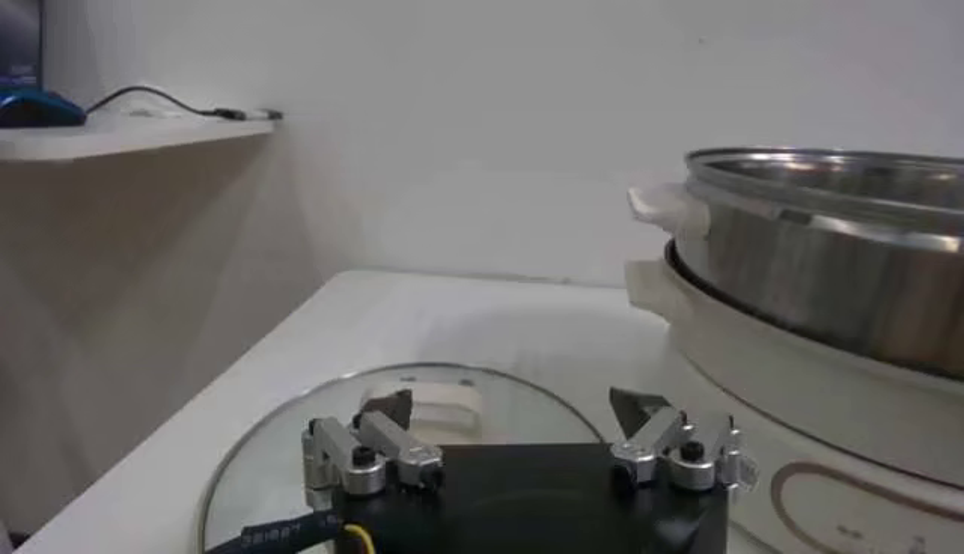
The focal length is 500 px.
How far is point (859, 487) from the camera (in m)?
0.252
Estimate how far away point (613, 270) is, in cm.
69.6
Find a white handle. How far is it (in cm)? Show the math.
Position in the image: (665, 206)
Edge pixels: (633, 210), (708, 210)
Size in the image = 708 - 633 = 75 px
Actual size ~ 4.5 cm
Distance = focal length * actual size / size in the image = 500 * 4.5 / 75 = 30.0 cm
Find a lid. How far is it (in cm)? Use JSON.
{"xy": [479, 407], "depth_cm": 32.3}
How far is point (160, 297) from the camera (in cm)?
79.6
